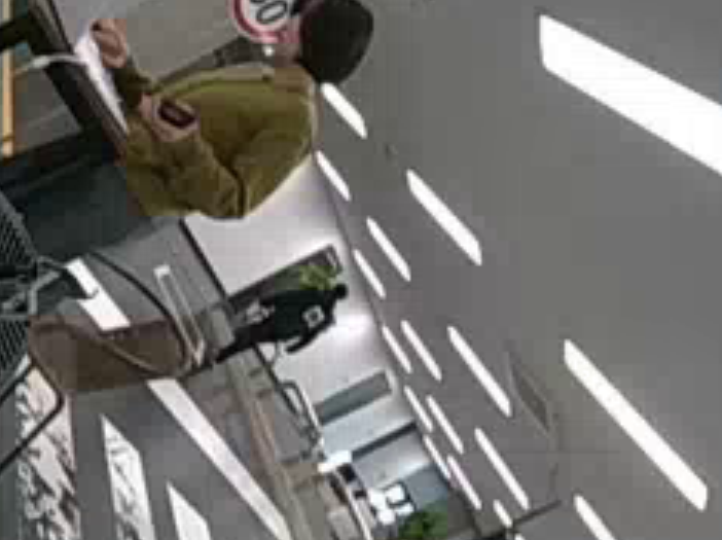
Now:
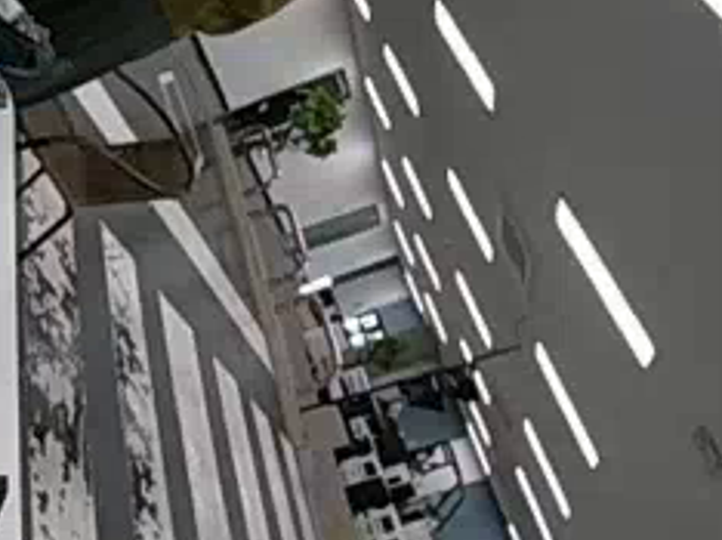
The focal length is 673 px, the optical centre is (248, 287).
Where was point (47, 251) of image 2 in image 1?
[43, 448]
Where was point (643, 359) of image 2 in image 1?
[697, 501]
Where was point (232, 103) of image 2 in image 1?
[229, 289]
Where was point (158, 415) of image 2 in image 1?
out of view
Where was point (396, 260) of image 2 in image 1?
[413, 427]
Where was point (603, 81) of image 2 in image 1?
[582, 222]
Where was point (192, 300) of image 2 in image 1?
[204, 489]
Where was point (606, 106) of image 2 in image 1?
[591, 245]
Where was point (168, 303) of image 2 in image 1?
[177, 496]
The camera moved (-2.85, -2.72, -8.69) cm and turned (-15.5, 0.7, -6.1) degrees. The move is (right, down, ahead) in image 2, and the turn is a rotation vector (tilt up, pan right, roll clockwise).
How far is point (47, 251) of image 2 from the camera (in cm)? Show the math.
Same point in image 1: (43, 448)
Lens distortion: small
Without the rotation = (43, 448) rotated by (15.5, -0.7, 6.1) degrees = (33, 241)
Disparity in x = 33 - 47 = -14 px
Pixels from centre = 33 - 248 = -215 px
Depth = (focal length * move right - pixels from centre * move ahead) / disparity = (673 * (-2.85) - (-215) * (-8.69)) / (-14) = (-1918.05 - 1868.35) / (-14) = -3786.4 / (-14) = 270.5 cm
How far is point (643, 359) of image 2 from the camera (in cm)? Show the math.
Same point in image 1: (697, 501)
Lens distortion: small
Without the rotation = (697, 501) rotated by (15.5, -0.7, 6.1) degrees = (647, 354)
Disparity in y = 354 - 359 = -5 px, too small to triangulate
Estimated depth ~ 419.6 cm
